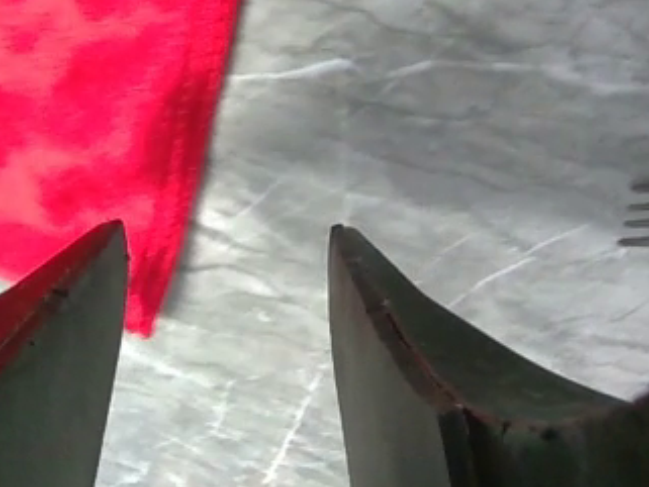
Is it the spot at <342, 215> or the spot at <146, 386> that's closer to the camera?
the spot at <342, 215>

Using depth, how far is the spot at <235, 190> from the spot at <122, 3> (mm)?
50 mm

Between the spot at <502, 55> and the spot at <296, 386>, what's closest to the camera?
the spot at <502, 55>

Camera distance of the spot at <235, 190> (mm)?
175 mm

